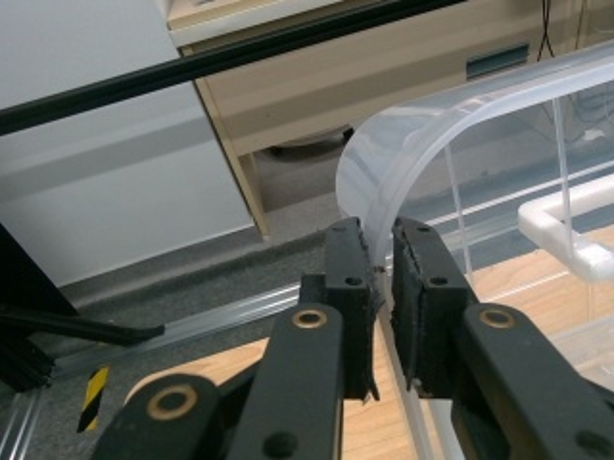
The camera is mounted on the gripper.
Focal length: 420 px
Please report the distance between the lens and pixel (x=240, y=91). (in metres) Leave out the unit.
1.19
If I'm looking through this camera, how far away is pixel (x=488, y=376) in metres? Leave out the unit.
0.06
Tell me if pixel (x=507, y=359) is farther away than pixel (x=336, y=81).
No.
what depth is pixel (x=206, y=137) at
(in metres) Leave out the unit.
1.22
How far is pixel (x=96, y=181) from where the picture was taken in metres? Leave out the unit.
1.24
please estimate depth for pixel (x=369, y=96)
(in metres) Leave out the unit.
1.27
